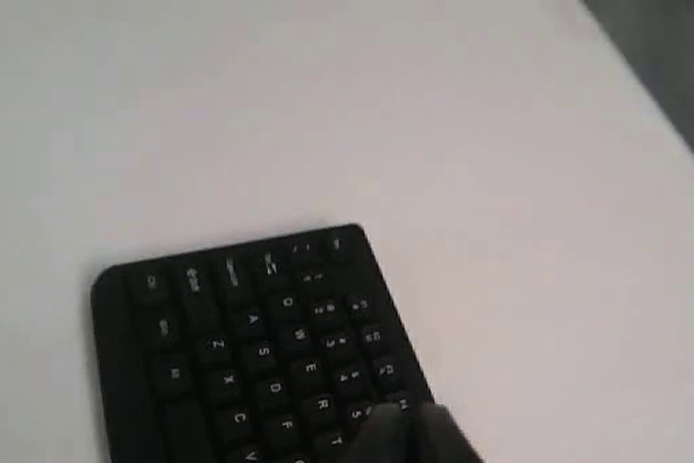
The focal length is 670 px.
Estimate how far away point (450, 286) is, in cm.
38.7
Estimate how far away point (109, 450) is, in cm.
29.5
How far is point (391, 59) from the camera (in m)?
0.47
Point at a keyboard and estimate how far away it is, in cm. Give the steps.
Location: (247, 355)
Endpoints: (108, 439), (424, 378)
Size in pixels = sqrt((424 - 108)^2 + (439 - 378)^2) = 322 px
Physical size: about 14.5 cm
Depth = focal length * physical size / size in pixels = 670 * 14.5 / 322 = 30.2 cm
